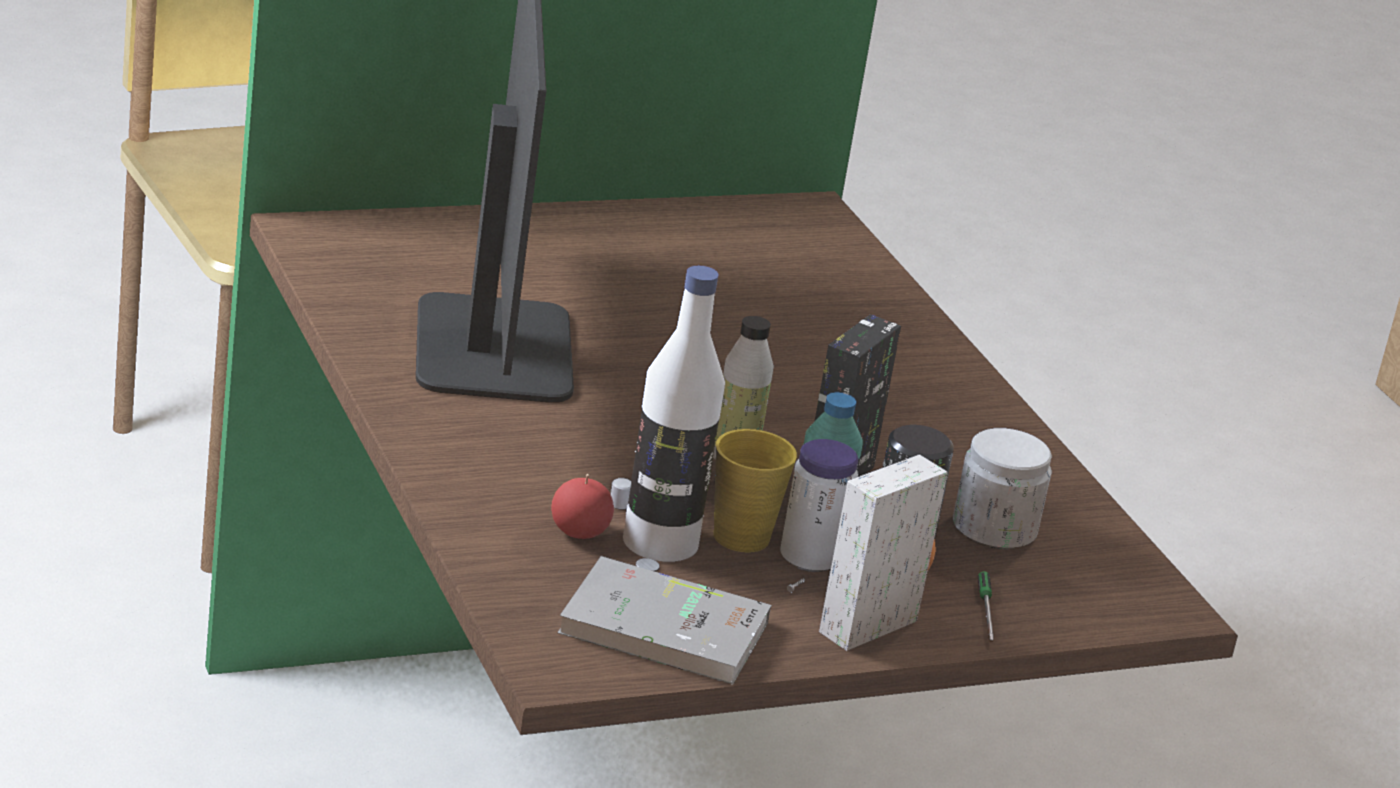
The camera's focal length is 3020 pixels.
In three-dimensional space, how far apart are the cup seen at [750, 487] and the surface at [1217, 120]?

approx. 10.5 ft

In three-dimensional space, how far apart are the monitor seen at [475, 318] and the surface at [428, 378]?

approx. 0.3 ft

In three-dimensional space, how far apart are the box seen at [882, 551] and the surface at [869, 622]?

approx. 0.3 ft

